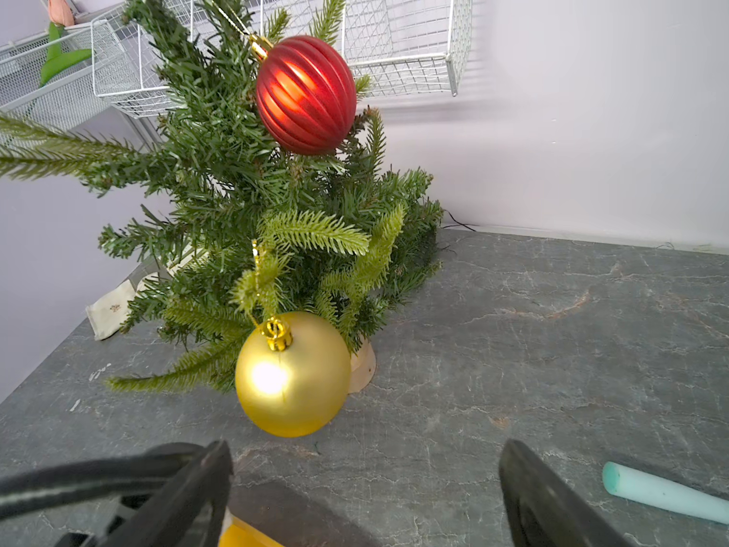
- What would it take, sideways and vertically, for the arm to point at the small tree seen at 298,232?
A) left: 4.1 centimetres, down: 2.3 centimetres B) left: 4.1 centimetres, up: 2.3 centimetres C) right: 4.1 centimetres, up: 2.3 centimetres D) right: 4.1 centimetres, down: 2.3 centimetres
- B) left: 4.1 centimetres, up: 2.3 centimetres
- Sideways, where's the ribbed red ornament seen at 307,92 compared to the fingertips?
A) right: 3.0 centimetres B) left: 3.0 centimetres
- B) left: 3.0 centimetres
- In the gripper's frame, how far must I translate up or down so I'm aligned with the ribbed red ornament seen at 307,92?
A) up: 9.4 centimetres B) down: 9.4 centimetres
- A) up: 9.4 centimetres
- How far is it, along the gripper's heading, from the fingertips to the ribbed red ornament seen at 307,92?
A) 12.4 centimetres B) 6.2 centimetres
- A) 12.4 centimetres
